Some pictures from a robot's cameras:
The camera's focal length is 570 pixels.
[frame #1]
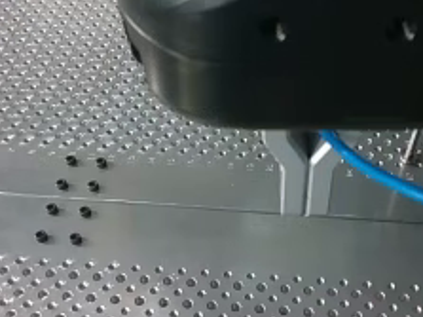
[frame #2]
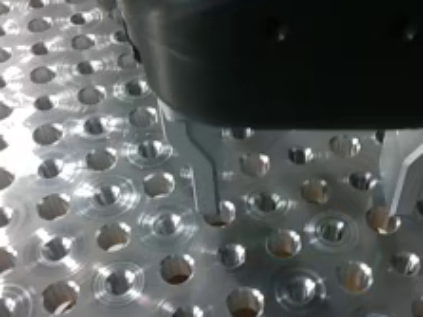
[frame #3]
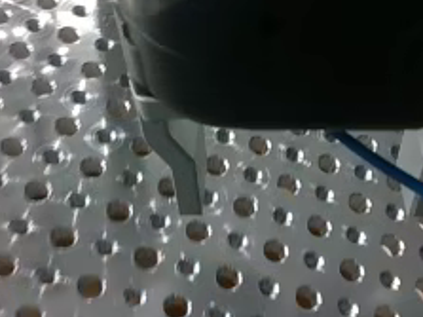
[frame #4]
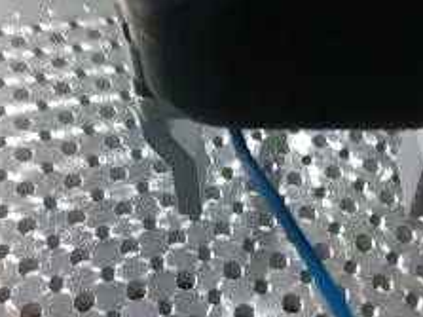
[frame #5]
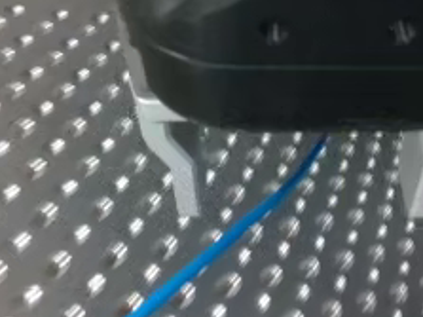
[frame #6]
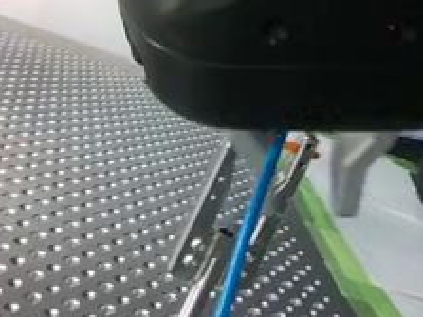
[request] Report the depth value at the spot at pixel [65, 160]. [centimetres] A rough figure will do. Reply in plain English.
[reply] The spot at pixel [65, 160] sits about 48 cm away.
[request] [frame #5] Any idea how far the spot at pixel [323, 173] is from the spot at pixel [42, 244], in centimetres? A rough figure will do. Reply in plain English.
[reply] ~14 cm
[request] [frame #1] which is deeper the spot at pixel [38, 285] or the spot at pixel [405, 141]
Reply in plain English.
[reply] The spot at pixel [405, 141].
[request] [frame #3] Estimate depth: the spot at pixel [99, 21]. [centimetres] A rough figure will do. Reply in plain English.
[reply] The depth is 25 cm.
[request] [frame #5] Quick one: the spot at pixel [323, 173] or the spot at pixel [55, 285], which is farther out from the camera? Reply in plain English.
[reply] Looks like the spot at pixel [323, 173].
